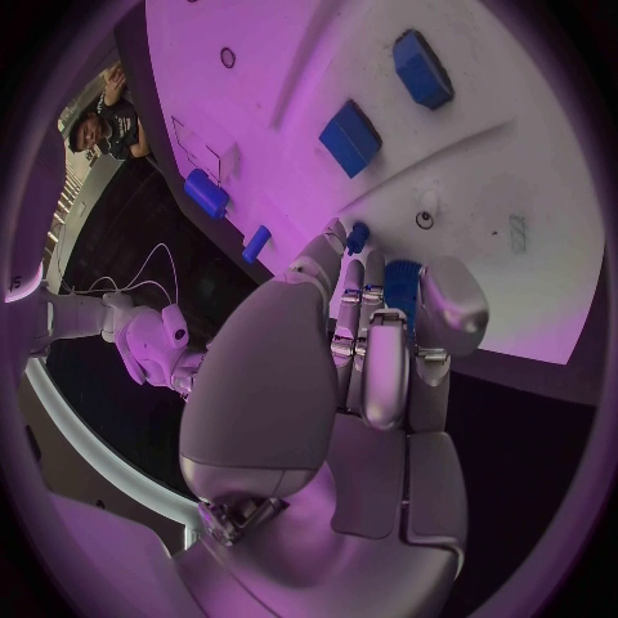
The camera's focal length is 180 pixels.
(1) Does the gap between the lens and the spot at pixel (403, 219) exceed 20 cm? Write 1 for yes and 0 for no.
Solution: 0
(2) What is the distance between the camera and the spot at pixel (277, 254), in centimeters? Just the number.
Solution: 23.0
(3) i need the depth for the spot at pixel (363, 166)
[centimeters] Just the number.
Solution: 6.2
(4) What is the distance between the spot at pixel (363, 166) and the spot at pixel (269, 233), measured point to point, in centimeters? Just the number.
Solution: 14.7
